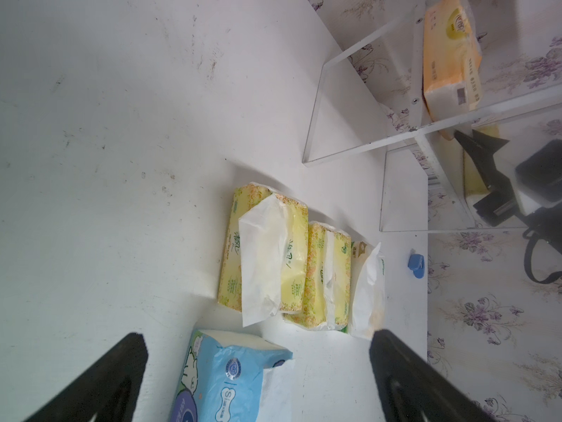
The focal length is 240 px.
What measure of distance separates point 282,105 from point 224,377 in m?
0.329

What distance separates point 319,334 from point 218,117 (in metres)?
0.331

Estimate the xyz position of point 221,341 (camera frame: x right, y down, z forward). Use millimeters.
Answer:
(-55, 110, 210)

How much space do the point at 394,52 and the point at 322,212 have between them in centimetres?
38.9

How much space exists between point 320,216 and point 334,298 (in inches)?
5.08

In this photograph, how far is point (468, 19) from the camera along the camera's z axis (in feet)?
0.993

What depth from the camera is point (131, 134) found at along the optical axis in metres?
0.207

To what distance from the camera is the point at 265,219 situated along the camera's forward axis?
0.246 m

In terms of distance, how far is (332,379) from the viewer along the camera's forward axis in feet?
1.286

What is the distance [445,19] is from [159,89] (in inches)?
13.10

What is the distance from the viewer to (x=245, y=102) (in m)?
0.309

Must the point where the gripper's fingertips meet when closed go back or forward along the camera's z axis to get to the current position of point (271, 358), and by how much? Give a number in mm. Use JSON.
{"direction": "forward", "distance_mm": 137}

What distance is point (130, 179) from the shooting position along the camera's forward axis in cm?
20.4

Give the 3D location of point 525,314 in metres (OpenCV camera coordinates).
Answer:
(0.634, 0.252, 0.680)

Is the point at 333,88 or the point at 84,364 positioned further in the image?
the point at 333,88

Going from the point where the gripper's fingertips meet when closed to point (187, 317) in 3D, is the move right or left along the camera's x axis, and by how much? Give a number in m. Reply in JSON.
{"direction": "left", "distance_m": 0.086}

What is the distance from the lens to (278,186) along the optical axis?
1.115ft

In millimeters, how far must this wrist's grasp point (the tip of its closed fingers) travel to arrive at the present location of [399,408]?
51

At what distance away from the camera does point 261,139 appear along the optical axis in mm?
324

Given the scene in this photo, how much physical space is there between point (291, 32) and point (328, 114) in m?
0.143

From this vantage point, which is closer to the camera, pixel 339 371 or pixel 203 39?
pixel 203 39

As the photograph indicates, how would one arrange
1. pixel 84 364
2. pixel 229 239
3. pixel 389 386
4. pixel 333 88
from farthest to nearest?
pixel 333 88 → pixel 229 239 → pixel 84 364 → pixel 389 386

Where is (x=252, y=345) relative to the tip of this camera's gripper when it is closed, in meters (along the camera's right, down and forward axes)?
(-0.021, 0.074, 0.137)

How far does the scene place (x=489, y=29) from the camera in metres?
0.477

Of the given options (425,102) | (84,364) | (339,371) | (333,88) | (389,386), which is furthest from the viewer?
(333,88)

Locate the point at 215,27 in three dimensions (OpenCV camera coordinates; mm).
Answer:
(-82, -212, 283)

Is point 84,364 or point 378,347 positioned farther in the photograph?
point 84,364
